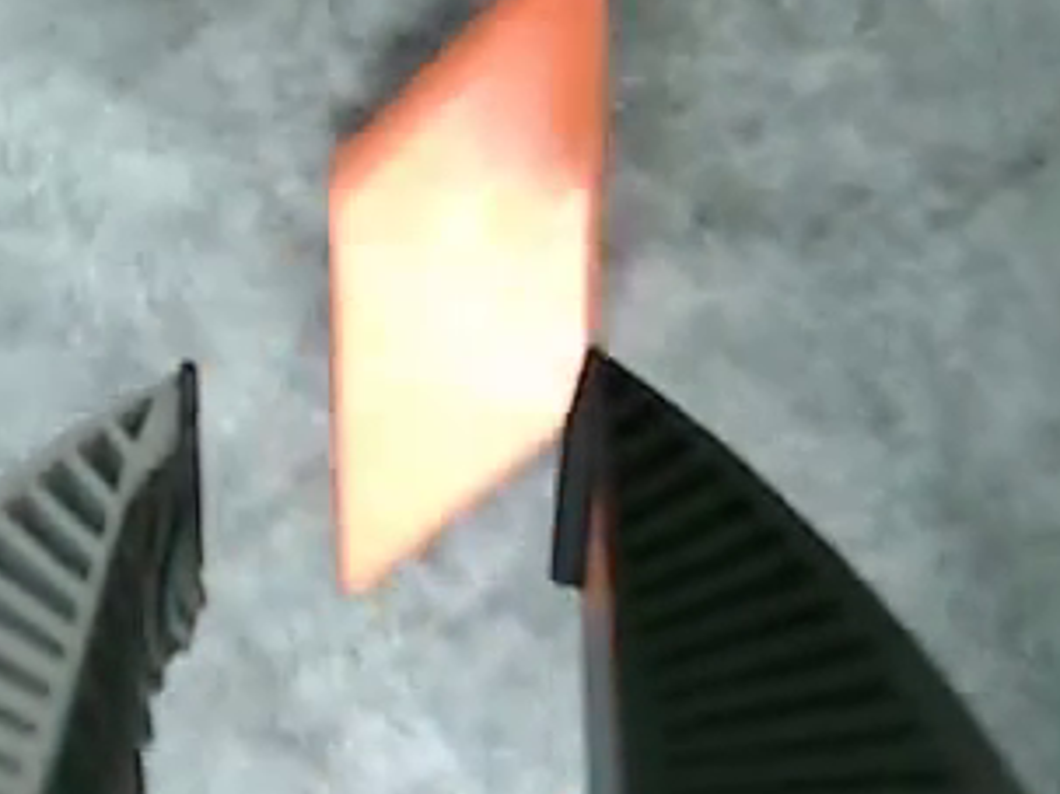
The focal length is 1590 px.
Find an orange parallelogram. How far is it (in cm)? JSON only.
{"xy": [474, 253], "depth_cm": 15.1}
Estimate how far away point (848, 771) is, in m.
0.09
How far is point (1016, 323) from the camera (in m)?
0.16
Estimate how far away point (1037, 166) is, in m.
0.15
